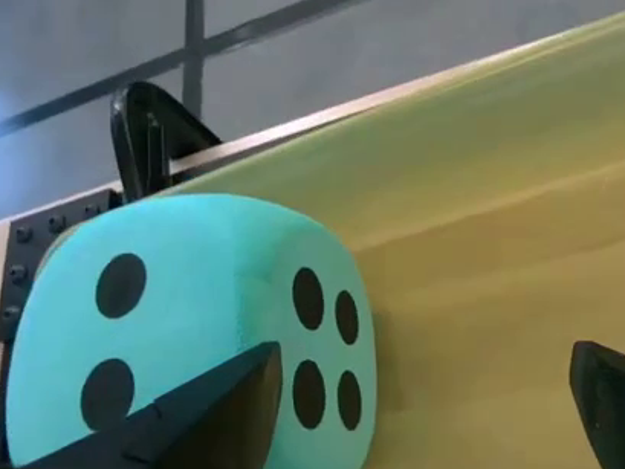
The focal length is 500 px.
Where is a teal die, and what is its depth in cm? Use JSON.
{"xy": [193, 277], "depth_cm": 11.5}
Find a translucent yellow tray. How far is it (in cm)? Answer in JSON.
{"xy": [604, 194], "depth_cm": 17.4}
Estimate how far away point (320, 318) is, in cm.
13.7
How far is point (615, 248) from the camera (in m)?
0.169
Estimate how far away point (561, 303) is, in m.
0.170
